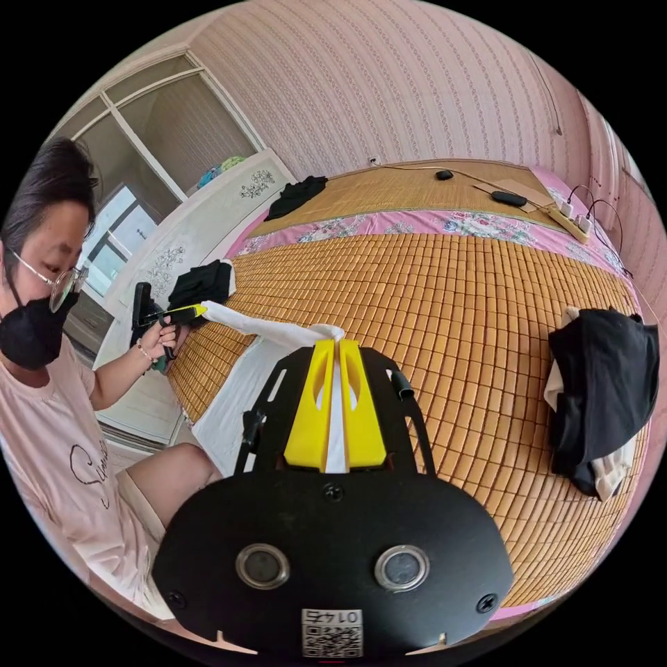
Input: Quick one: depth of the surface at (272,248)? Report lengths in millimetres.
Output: 908 millimetres from the camera.
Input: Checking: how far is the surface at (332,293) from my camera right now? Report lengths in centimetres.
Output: About 53.7 centimetres from the camera.
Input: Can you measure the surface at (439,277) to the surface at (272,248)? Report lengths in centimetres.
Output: I get 82.2 centimetres.
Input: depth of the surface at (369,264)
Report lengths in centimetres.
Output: Close to 54.2 centimetres.
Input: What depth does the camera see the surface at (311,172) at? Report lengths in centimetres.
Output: Close to 141.6 centimetres.
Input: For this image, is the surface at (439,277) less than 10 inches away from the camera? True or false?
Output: False.
